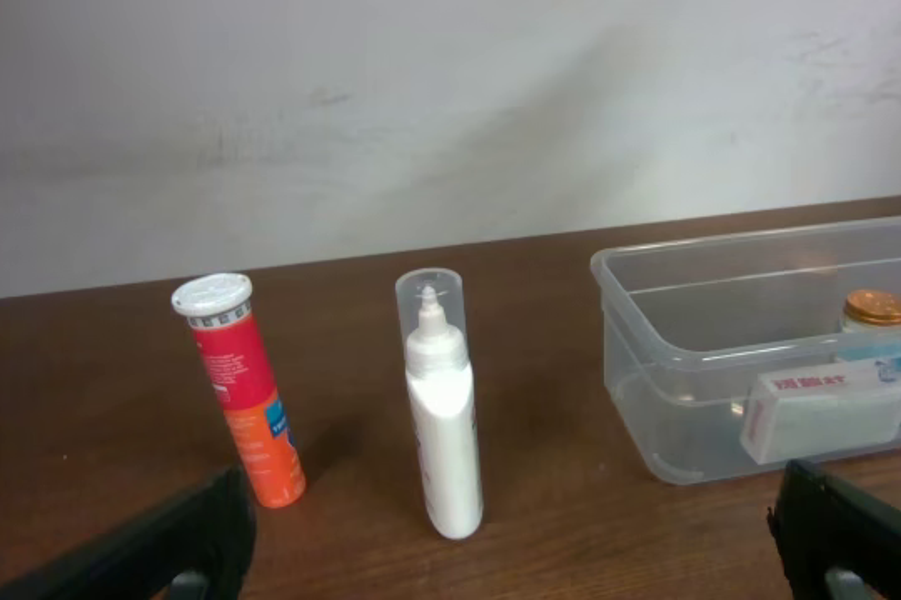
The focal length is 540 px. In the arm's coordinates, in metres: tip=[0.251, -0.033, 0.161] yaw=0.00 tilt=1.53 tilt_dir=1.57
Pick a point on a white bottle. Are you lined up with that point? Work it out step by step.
White bottle: at (437, 357)
Going straight down, the gripper lands: below the image
Offset right in the image: about -0.037 m
Offset up in the image: about 0.130 m
Image right, in the arm's axes = (cos(yaw), sin(yaw)) = (cos(0.00), sin(0.00)) = (1.000, 0.000)
Image up, in the arm's axes = (-sin(yaw), cos(yaw)) = (0.000, 1.000)
Move = offset right * image right + offset up * image up = -0.037 * (1.000, 0.000) + 0.130 * (0.000, 1.000) = (-0.037, 0.130) m
Target = tip + move = (0.251, -0.033) + (-0.037, 0.130) = (0.214, 0.097) m
Distance to move = sqrt((-0.037)^2 + 0.130^2) = 0.135 m
Lined up (within 0.02 m)? 0.135 >= 0.02, so no
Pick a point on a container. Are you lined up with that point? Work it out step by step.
Container: at (723, 302)
Going straight down, the gripper lands: below the image
Offset right in the image: about 0.146 m
Offset up in the image: about 0.280 m
Image right, in the arm's axes = (cos(yaw), sin(yaw)) = (cos(0.00), sin(0.00)) = (1.000, 0.000)
Image up, in the arm's axes = (-sin(yaw), cos(yaw)) = (0.000, 1.000)
Move = offset right * image right + offset up * image up = 0.146 * (1.000, 0.000) + 0.280 * (0.000, 1.000) = (0.146, 0.280) m
Target = tip + move = (0.251, -0.033) + (0.146, 0.280) = (0.397, 0.247) m
Distance to move = sqrt(0.146^2 + 0.280^2) = 0.316 m
Lined up (within 0.02 m)? 0.316 >= 0.02, so no
